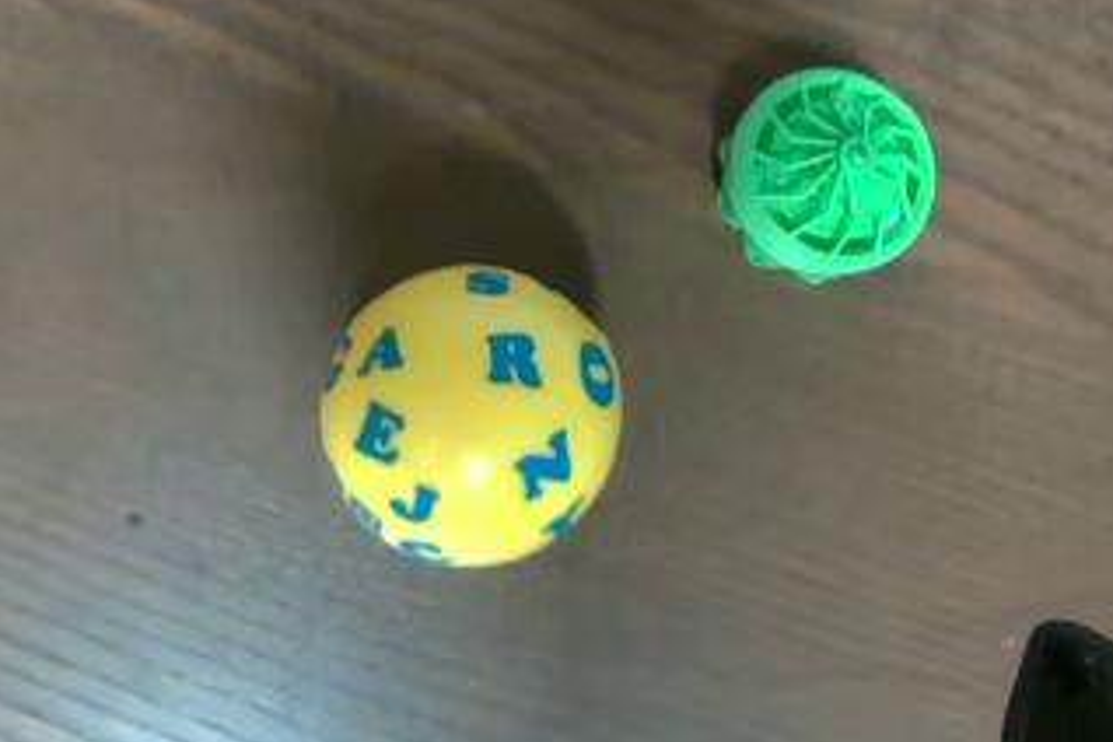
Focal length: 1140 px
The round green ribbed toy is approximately 5.3 centimeters in width.
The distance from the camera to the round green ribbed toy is 27.7 centimeters.
